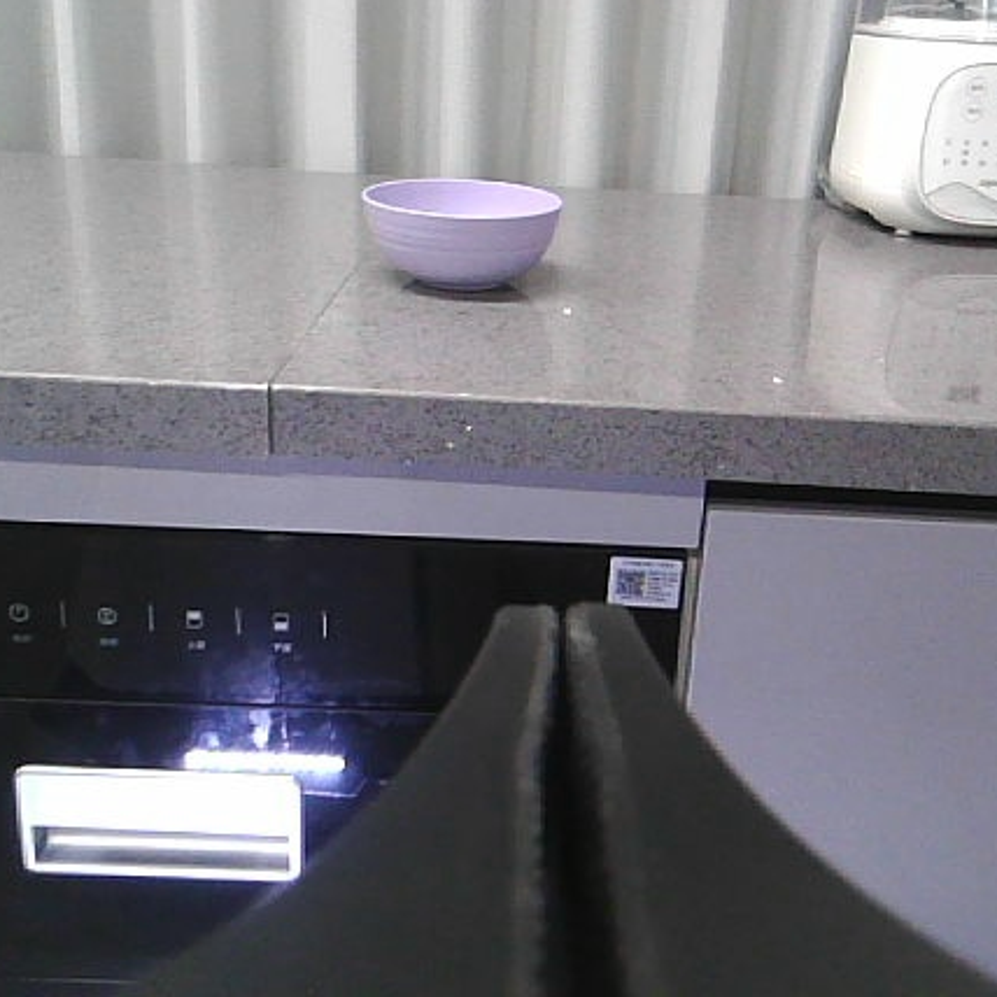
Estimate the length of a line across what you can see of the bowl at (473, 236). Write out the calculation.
Real span ≈ 11.7 cm
Opposite edges: (373, 236), (553, 236)
Span in pixels = 553 - 373 = 180 px
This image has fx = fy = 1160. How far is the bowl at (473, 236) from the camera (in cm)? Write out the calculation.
Distance from the camera = focal length × real span / span in pixels = 1160 × 11.7 / 180 = 75.4 cm
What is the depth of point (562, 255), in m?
0.894
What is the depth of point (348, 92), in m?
1.163
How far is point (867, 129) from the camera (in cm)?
103.6
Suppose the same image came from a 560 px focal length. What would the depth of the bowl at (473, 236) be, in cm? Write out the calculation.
Distance from the camera = focal length × real span / span in pixels = 560 × 11.7 / 180 = 36.4 cm
